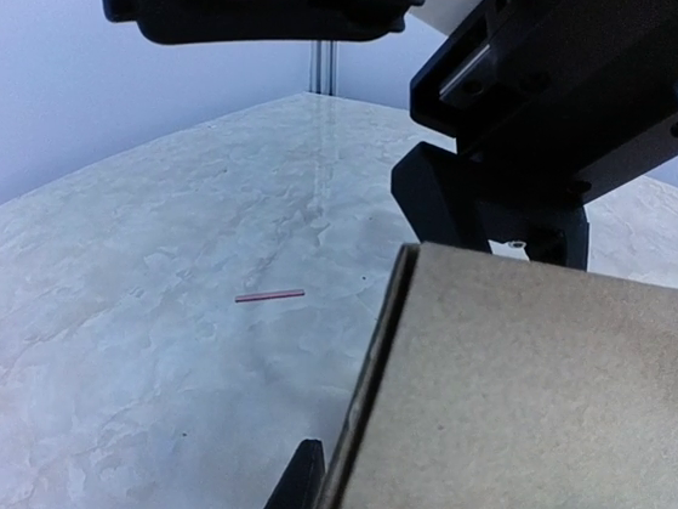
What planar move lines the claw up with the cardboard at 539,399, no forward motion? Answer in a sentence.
You'd go 0.9in to the right and 1.9in up.

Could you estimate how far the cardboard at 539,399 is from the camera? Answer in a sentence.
It's roughly 1.9in from the lens.

